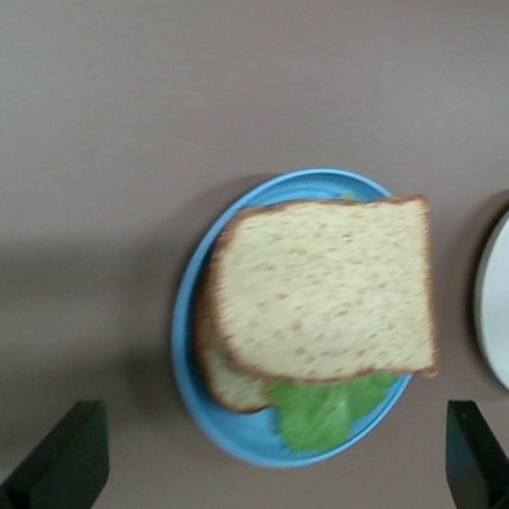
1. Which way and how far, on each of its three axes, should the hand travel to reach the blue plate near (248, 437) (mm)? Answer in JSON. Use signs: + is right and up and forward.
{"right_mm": -34, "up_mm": -116, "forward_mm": 205}
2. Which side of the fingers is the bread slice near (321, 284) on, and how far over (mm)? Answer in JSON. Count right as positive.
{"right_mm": 14}
